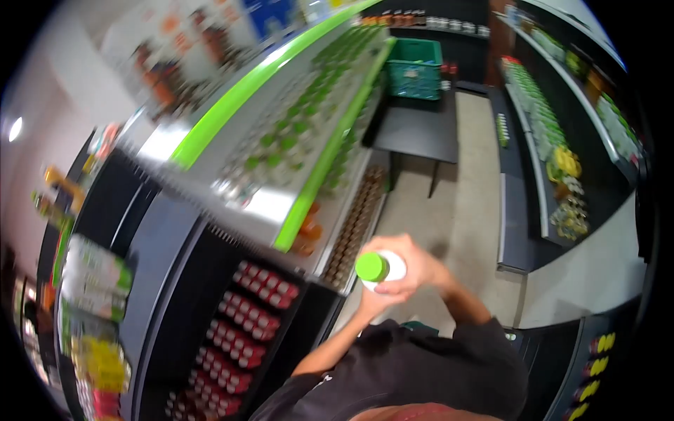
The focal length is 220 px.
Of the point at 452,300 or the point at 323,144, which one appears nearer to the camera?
the point at 452,300

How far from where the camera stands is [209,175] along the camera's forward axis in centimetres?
69.6

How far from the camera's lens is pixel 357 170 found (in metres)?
1.20

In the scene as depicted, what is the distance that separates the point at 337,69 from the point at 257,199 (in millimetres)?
754

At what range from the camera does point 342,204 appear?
3.651ft

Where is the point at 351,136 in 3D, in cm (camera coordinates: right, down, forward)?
(15.9, -41.8, 120.2)

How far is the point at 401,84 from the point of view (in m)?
1.29

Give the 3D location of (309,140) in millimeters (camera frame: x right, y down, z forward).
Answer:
(-55, -250, 761)

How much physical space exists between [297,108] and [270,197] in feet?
1.52

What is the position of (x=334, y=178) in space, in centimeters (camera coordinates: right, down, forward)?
(4.9, -15.2, 108.8)

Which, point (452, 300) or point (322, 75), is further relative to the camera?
point (322, 75)

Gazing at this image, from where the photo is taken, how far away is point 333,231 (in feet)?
3.50

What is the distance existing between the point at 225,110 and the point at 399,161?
5.742ft

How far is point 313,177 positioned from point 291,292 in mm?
496

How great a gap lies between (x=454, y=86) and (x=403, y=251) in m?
1.75

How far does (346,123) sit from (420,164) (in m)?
1.20

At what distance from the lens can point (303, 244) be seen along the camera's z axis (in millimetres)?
929

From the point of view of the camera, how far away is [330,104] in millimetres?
832

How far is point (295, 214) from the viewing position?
27.77 inches

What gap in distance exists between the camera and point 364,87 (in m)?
0.94
